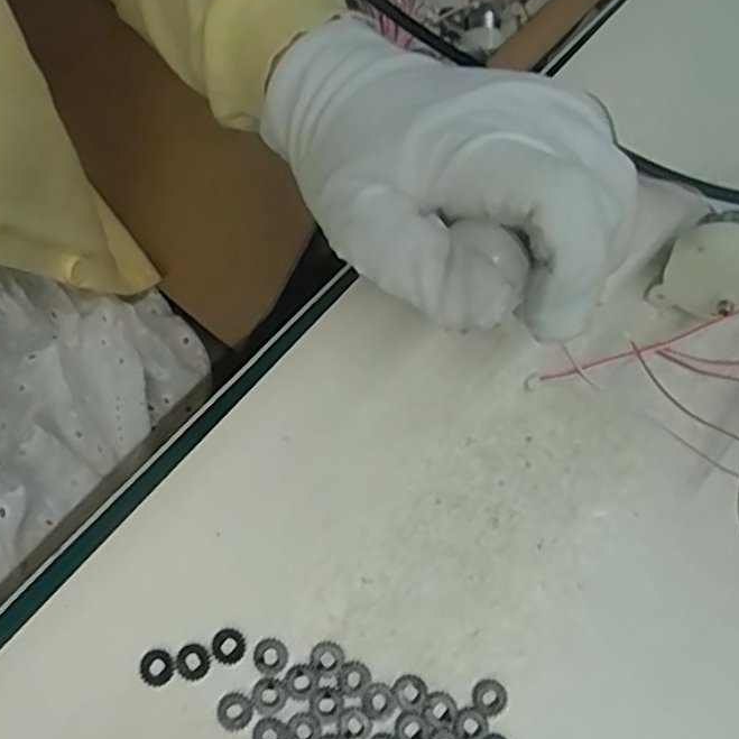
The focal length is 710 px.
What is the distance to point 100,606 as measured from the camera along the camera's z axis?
0.732 ft

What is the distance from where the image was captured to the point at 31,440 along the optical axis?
0.337 metres

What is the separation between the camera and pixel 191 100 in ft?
1.282

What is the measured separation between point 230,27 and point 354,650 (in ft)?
0.753

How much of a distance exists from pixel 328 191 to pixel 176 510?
11.6cm

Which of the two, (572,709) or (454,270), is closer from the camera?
(454,270)

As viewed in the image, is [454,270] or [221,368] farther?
[221,368]

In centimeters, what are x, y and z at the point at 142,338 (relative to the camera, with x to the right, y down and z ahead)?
(-12.2, -1.7, 38.0)

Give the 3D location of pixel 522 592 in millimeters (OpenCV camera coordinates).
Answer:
(49, 72, 233)

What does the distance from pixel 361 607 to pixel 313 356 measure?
0.274 feet

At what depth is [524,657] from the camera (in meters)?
0.229

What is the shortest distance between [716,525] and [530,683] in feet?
0.265

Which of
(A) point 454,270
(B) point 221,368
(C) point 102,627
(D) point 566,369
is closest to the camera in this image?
(A) point 454,270

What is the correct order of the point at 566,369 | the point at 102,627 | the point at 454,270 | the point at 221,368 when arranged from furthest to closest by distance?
1. the point at 221,368
2. the point at 566,369
3. the point at 102,627
4. the point at 454,270

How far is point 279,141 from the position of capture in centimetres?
26.9

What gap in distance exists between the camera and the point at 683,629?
0.233 metres

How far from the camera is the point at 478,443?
0.241 metres

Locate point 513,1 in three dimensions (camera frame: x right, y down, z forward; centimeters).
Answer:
(9.8, -25.2, 48.9)

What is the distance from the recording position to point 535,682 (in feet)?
0.745

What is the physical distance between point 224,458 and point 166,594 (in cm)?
4.6

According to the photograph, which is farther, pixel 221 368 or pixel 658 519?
pixel 221 368

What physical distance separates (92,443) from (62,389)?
3.3 centimetres

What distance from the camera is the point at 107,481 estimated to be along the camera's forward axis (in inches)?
14.35
